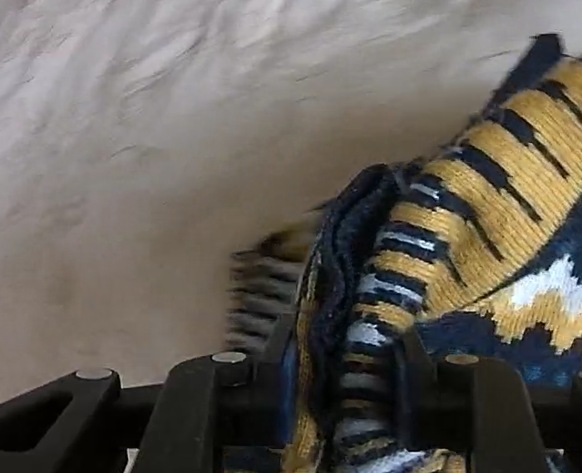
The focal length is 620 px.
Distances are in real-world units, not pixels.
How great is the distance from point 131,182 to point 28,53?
1.250ft

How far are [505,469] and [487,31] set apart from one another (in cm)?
34.2

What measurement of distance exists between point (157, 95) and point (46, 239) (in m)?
0.17

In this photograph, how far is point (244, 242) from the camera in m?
0.40

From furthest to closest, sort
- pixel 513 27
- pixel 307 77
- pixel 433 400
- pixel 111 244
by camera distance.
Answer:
1. pixel 111 244
2. pixel 307 77
3. pixel 513 27
4. pixel 433 400

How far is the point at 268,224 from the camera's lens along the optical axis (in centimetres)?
39.4

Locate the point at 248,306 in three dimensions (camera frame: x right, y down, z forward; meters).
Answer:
(-0.026, 0.041, 0.367)

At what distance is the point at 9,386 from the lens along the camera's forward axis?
502 millimetres

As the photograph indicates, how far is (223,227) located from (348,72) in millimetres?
135

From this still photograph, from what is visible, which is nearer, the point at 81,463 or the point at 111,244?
the point at 81,463

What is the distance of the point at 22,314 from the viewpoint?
0.53 m

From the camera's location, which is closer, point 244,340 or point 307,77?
point 244,340

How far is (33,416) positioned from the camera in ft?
0.28

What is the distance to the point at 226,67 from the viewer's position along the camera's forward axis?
0.49 metres

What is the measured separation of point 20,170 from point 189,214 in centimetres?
30.5

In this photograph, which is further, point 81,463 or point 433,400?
point 433,400

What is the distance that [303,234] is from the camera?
0.37 meters

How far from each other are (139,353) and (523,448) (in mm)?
382

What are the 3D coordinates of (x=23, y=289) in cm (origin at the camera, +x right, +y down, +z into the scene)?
(-25.1, 5.3, 54.3)

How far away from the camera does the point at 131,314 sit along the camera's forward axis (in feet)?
1.45

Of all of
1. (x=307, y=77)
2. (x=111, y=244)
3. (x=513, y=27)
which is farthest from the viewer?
(x=111, y=244)

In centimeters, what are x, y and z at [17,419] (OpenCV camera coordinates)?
(-4.1, 2.7, 8.3)

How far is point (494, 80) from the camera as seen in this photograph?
0.34m
